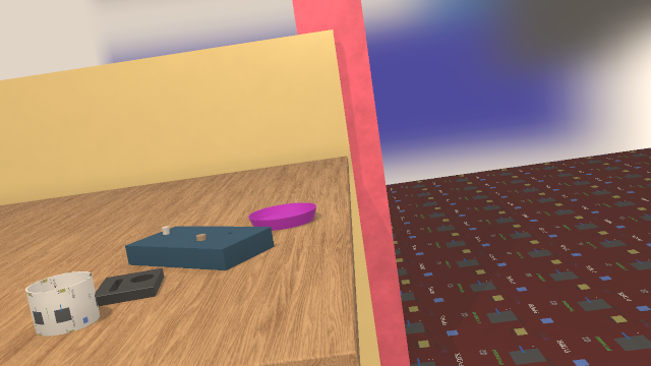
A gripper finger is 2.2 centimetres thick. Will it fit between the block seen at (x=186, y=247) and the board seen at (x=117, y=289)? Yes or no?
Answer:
Yes
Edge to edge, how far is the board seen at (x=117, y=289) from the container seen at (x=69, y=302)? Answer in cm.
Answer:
Roughly 1.3 centimetres
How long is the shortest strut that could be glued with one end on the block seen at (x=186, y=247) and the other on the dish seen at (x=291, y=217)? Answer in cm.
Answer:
Roughly 7.4 centimetres
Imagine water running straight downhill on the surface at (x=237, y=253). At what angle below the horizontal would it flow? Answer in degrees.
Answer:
Roughly 90 deg
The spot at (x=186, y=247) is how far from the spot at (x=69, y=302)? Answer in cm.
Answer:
Roughly 21.3 centimetres
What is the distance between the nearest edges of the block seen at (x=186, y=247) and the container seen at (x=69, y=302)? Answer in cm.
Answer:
Roughly 16.1 centimetres
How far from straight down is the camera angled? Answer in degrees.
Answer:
Roughly 80 deg
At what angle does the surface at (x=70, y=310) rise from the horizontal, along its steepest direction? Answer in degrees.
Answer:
Roughly 89 deg
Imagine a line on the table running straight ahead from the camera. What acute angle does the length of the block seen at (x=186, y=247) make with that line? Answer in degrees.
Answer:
Roughly 56 deg
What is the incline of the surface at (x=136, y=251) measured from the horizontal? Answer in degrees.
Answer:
Roughly 88 deg
